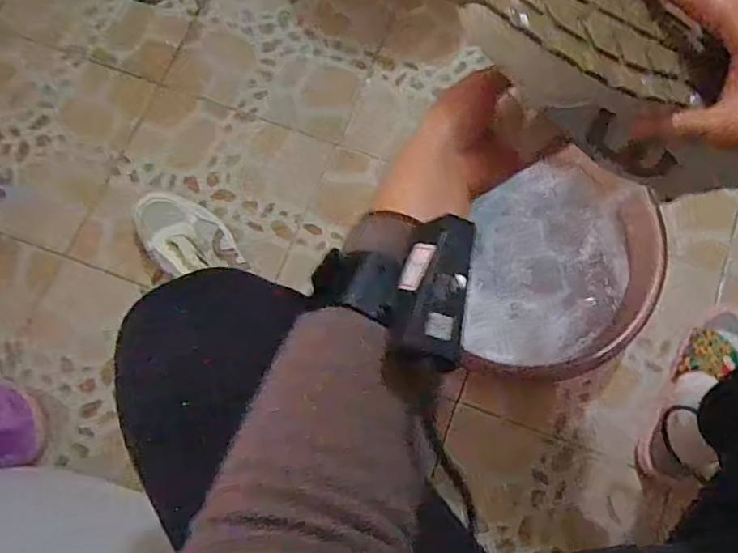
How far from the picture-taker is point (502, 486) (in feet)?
2.305

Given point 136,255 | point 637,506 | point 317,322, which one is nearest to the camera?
point 317,322

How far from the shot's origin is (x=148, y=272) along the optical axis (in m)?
0.829

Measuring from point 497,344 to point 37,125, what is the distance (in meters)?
0.738

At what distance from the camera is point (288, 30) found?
2.894 ft

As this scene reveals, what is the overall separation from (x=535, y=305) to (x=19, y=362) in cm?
69.2

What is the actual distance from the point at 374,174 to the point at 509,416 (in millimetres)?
396

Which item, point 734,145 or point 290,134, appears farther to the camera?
point 290,134

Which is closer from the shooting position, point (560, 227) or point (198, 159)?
point (560, 227)

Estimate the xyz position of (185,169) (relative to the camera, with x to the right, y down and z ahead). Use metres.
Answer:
(-0.257, -0.153, 0.832)

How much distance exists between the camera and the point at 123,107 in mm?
871

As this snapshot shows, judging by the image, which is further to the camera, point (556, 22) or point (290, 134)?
point (290, 134)

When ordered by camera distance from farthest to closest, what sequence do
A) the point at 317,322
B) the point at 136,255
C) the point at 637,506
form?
the point at 136,255 → the point at 637,506 → the point at 317,322

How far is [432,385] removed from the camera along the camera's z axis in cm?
29.1

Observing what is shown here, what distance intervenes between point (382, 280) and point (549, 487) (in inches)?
21.27

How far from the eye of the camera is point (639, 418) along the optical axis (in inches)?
27.67

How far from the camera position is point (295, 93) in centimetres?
86.3

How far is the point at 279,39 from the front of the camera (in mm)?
877

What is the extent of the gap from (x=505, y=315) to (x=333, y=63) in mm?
466

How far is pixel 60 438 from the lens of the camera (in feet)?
2.626

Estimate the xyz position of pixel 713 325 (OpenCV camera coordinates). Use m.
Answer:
(0.465, 0.067, 0.707)

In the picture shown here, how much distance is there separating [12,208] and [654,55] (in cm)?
86.0

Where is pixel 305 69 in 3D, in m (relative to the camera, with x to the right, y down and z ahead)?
(-0.092, -0.315, 0.866)
